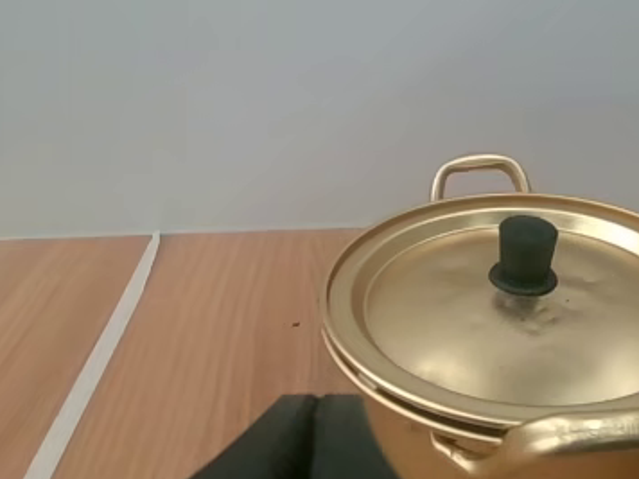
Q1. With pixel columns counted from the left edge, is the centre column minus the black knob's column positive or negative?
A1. negative

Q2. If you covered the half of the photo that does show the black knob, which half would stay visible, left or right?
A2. left

